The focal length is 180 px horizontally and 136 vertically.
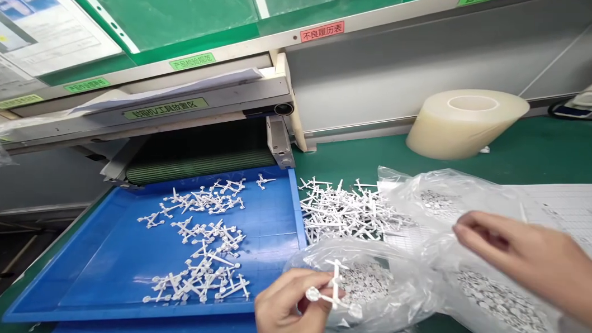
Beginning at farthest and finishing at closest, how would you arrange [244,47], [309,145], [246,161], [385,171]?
[309,145]
[385,171]
[246,161]
[244,47]

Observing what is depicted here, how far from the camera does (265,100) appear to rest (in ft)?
0.820

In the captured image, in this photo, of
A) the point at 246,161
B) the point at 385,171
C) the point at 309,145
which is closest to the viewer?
the point at 246,161

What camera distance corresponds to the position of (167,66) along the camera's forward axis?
0.316 metres

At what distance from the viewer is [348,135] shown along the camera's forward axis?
613 millimetres

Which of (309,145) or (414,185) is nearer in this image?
(414,185)

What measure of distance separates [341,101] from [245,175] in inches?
15.77

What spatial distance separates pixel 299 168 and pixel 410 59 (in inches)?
19.37

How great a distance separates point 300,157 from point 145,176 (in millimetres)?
440

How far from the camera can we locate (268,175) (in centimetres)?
53.6

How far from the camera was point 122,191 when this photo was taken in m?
0.534

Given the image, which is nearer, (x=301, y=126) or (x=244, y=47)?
(x=244, y=47)

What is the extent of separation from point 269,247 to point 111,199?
0.522m

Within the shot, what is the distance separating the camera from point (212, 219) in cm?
46.3

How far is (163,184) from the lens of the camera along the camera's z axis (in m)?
0.571

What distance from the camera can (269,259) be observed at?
0.370m

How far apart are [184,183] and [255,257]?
396 mm

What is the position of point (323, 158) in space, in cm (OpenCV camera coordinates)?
(8.8, -3.5, 57.4)

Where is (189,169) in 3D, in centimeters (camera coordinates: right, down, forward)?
(-27.0, 0.9, 42.8)

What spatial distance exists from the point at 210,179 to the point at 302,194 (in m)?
0.306

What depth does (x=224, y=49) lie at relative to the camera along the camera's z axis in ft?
0.975

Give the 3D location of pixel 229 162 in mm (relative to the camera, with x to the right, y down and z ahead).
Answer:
(-164, -13, 421)

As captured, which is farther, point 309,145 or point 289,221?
point 309,145
